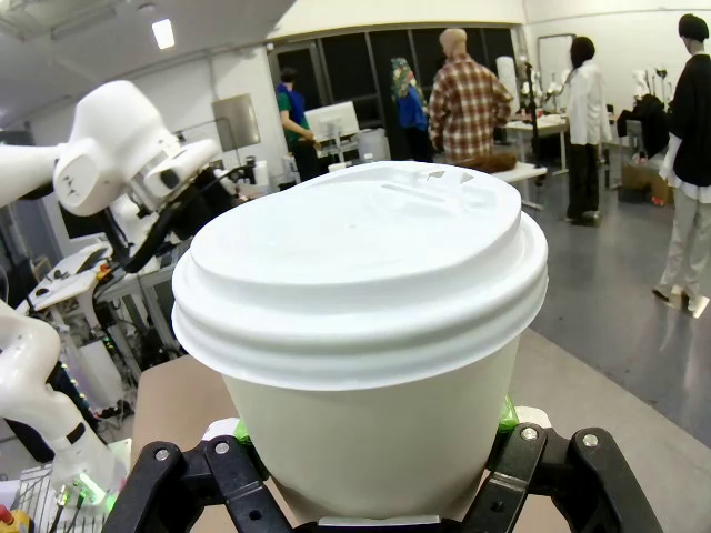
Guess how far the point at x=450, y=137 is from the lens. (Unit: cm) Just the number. 244.2
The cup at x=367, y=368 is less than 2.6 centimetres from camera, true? nope
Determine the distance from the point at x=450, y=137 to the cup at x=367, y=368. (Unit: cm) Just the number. 261.4
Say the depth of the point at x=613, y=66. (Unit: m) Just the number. 4.612
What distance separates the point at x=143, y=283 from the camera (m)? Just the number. 1.978
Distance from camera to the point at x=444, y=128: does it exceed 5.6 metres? nope
